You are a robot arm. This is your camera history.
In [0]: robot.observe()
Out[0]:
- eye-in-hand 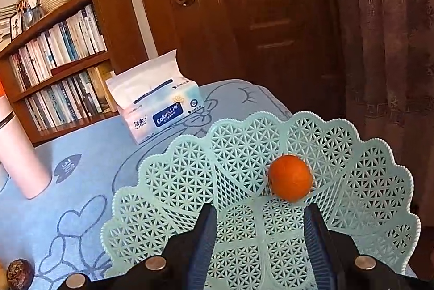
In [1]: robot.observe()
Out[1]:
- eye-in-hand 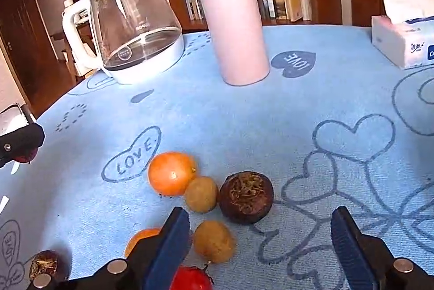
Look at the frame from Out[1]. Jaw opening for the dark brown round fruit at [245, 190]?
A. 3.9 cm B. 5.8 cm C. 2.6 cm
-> A. 3.9 cm
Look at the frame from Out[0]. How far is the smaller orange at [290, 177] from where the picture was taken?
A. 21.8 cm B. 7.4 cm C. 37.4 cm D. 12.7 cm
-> A. 21.8 cm
